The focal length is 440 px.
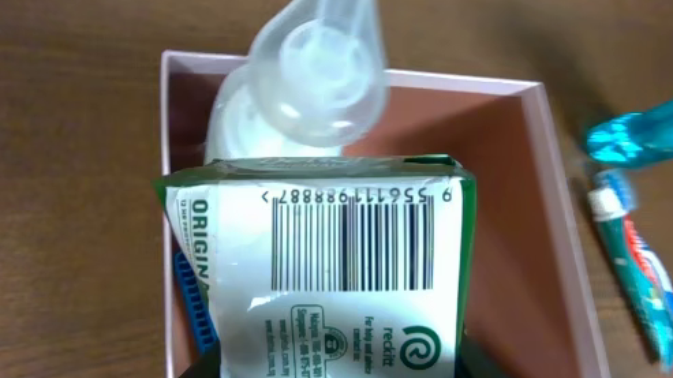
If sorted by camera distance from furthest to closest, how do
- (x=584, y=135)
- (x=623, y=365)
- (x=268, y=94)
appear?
(x=584, y=135) → (x=623, y=365) → (x=268, y=94)

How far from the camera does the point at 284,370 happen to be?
2.92 inches

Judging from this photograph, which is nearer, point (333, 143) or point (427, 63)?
point (333, 143)

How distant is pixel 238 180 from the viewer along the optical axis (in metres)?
0.068

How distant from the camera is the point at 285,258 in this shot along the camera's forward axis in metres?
0.070

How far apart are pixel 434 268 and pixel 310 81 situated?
5.9cm

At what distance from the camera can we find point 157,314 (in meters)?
0.233

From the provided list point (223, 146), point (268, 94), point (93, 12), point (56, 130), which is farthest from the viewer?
point (93, 12)

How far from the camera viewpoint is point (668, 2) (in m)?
0.483

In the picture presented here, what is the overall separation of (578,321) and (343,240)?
0.200 metres

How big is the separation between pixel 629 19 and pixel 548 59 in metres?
0.143

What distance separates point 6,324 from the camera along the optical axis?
21.1cm

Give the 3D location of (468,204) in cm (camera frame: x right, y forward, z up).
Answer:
(2.1, 7.0, -0.2)

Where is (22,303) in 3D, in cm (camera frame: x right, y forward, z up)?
(-15.2, 21.5, -5.6)

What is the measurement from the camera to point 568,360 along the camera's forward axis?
0.731 ft

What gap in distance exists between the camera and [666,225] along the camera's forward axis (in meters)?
0.385

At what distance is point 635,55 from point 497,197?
29.6cm

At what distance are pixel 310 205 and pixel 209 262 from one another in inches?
0.74

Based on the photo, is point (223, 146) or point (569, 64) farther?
point (569, 64)

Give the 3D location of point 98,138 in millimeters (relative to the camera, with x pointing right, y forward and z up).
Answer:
(-131, 247, 28)

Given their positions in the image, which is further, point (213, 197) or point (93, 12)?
point (93, 12)

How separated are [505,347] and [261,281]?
24.5cm

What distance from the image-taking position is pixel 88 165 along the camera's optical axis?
24.2 centimetres
